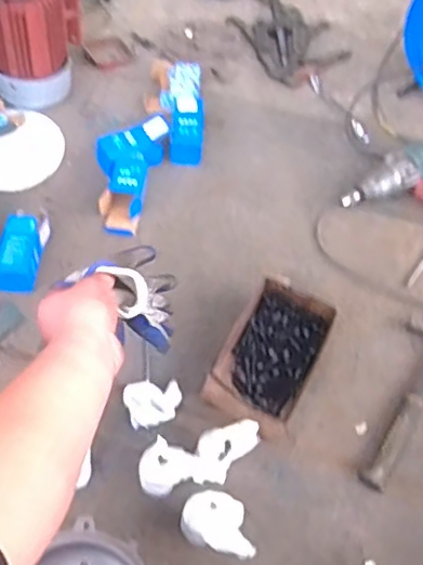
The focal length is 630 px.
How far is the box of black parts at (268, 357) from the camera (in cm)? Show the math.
Edges: (300, 291), (233, 418)
True size ~ 22.9 cm
Size in the image = sqrt((300 - 233)**2 + (418 - 291)**2) = 144 px
Distance from the camera = focal length * true size / size in the image = 630 * 22.9 / 144 = 100.2 cm
